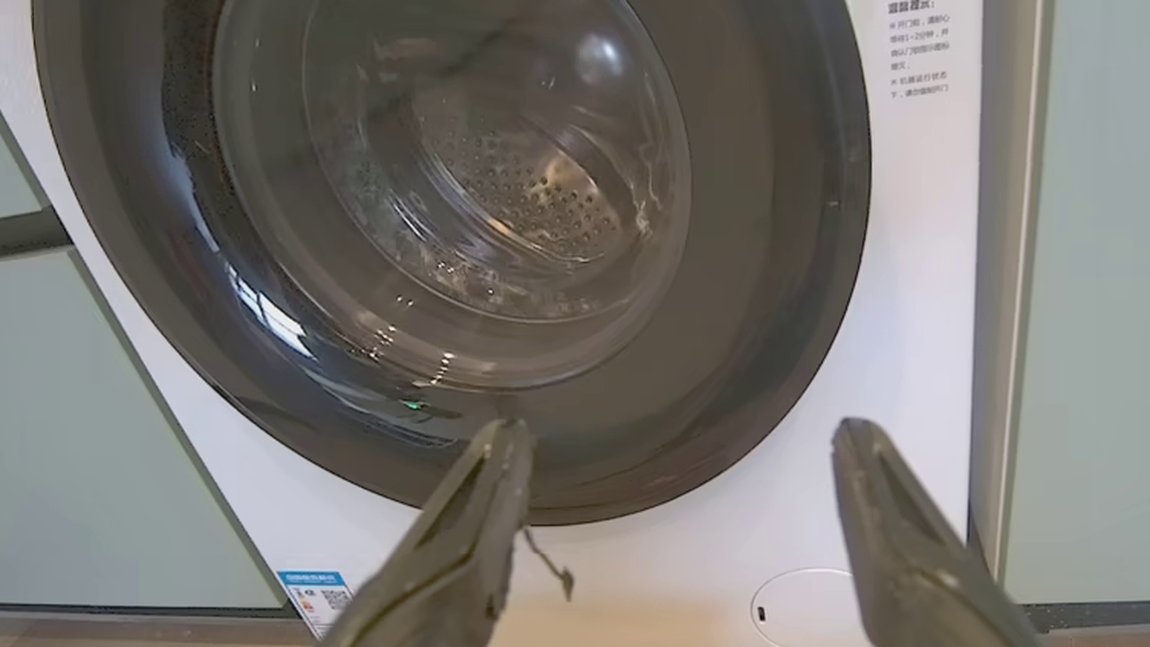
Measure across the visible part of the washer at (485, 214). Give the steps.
Physical size ≈ 58.9 cm
Edge pixels: (60, 214), (976, 214)
Apparent size = 976 - 60 = 916 px
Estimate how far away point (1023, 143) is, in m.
0.412
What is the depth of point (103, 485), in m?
0.650
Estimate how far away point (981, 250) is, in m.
0.444
